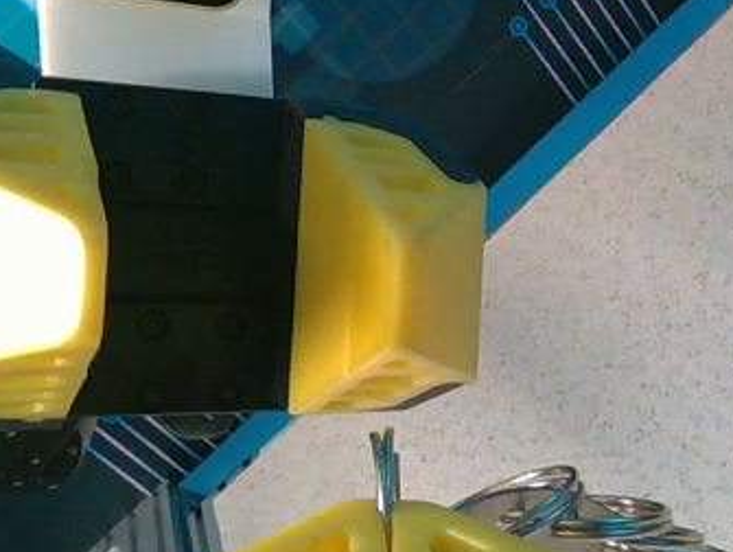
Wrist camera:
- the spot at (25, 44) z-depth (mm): 646
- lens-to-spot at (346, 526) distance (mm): 85
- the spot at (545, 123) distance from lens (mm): 795
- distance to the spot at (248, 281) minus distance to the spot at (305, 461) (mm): -491
